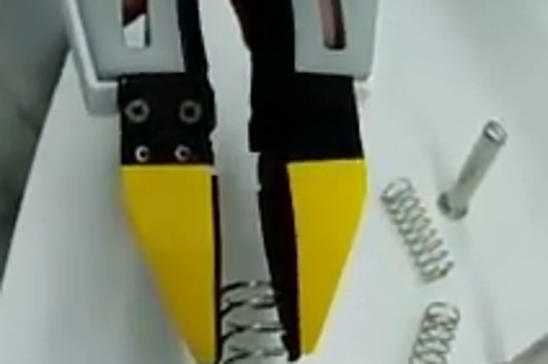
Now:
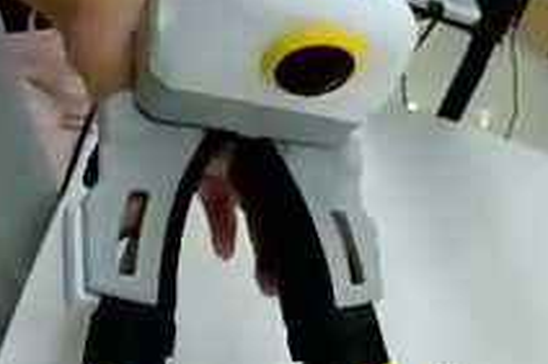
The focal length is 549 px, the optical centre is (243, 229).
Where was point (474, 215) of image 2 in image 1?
[507, 7]
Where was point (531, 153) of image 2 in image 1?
out of view
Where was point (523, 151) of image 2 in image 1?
out of view
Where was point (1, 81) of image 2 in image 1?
out of view
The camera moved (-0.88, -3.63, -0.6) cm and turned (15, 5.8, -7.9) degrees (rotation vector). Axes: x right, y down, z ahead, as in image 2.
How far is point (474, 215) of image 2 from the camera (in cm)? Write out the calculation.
Match in image 1: (507, 7)
Lens distortion: too large to triangulate
Estimated depth ≈ 48.1 cm
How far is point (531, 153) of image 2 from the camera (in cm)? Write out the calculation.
Match in image 1: out of view, so can't triangulate
Estimated depth ≈ 64.2 cm
